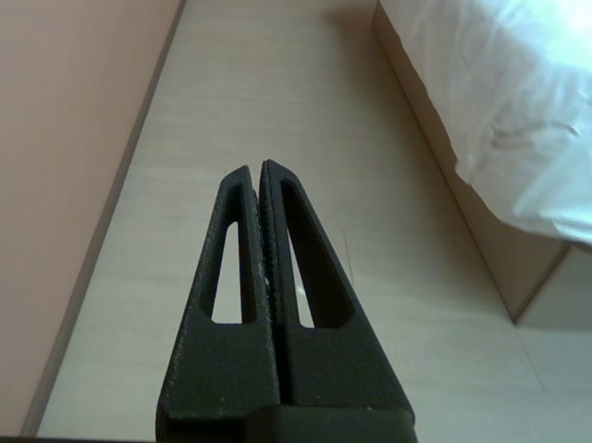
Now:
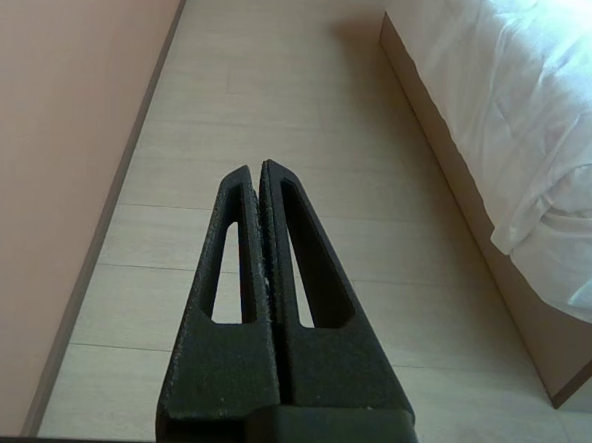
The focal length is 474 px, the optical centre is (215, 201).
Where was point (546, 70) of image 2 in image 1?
[498, 23]
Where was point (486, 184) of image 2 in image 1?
[452, 125]
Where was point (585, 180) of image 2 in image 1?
[521, 104]
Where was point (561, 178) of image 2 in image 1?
[504, 106]
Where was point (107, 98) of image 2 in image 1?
[123, 65]
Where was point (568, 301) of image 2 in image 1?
[514, 212]
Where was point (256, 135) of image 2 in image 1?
[256, 107]
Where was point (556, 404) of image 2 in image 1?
[515, 321]
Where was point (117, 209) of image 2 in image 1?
[131, 167]
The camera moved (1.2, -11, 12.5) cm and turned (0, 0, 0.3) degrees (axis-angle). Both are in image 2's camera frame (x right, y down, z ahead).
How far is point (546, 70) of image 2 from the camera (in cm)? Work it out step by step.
Match in image 1: (498, 23)
Lens distortion: small
Corrected for the turn = (498, 23) rotated by (0, 0, -0.3) degrees = (497, 22)
Parallax in x = 497 - 546 = -49 px
Pixels from centre = 497 - 215 = 282 px
Depth = (focal length · move right - pixels from centre · move ahead) / parallax = (474 · 1.2 - 282 · 12.5) / (-49) = (568.8 - 3525) / (-49) = -2956.2 / (-49) = 60.3 cm
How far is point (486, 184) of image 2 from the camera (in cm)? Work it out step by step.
Match in image 1: (452, 125)
Lens distortion: small
Corrected for the turn = (452, 125) rotated by (0, 0, -0.3) degrees = (452, 124)
Parallax in y = 124 - 184 = -60 px
Pixels from centre = 124 - 201 = -77 px
Depth = (focal length · move down - pixels from centre · move ahead) / parallax = (474 · (-11) - (-77) · 12.5) / (-60) = (-5214 - (-962.5)) / (-60) = -4251.5 / (-60) = 70.9 cm
